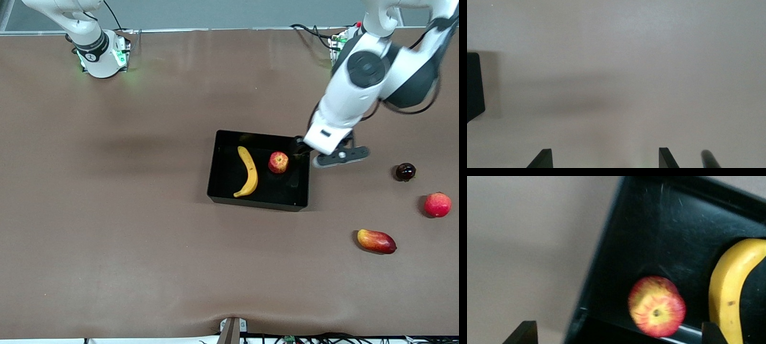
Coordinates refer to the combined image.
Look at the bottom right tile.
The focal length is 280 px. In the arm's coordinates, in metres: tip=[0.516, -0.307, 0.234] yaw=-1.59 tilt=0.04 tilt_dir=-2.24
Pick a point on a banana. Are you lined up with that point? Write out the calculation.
Banana: at (728, 286)
Where the gripper would land: (624, 257)
Offset right in the image ≈ 0.135 m
Offset up in the image ≈ -0.033 m
Image right, in the arm's axes = (cos(yaw), sin(yaw)) = (cos(-1.59), sin(-1.59)) = (-0.019, -1.000)
Image up, in the arm's axes = (-sin(yaw), cos(yaw)) = (1.000, -0.019)
Move = offset right × image right + offset up × image up = 0.135 × (-0.019, -1.000) + (-0.033) × (1.000, -0.019) = (-0.036, -0.134) m
New position = tip + move = (0.516, -0.307) + (-0.036, -0.134) = (0.480, -0.441) m
Distance to move = √((-0.036)² + (-0.134)²) = 0.139 m
Lined up (within 0.02 m)? 0.139 ≥ 0.02, so no
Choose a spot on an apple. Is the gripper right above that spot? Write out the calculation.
Apple: at (657, 305)
Where the gripper would land: (624, 257)
Offset right in the image ≈ 0.038 m
Offset up in the image ≈ -0.046 m
Image right, in the arm's axes = (cos(yaw), sin(yaw)) = (cos(-1.59), sin(-1.59)) = (-0.019, -1.000)
Image up, in the arm's axes = (-sin(yaw), cos(yaw)) = (1.000, -0.019)
Move = offset right × image right + offset up × image up = 0.038 × (-0.019, -1.000) + (-0.046) × (1.000, -0.019) = (-0.047, -0.037) m
New position = tip + move = (0.516, -0.307) + (-0.047, -0.037) = (0.469, -0.344) m
Distance to move = √((-0.047)² + (-0.037)²) = 0.060 m
Lined up (within 0.02 m)? 0.060 ≥ 0.02, so no
